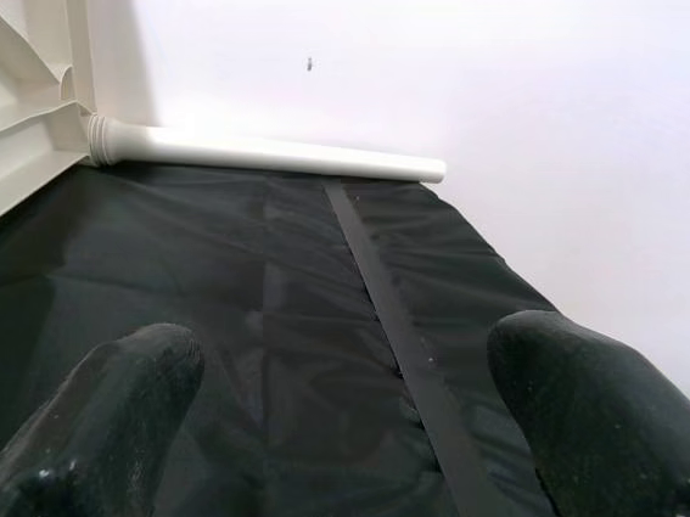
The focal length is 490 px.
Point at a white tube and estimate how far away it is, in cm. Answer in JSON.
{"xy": [116, 140], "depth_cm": 47.1}
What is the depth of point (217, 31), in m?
0.50
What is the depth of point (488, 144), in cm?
55.8
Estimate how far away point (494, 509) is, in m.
0.16
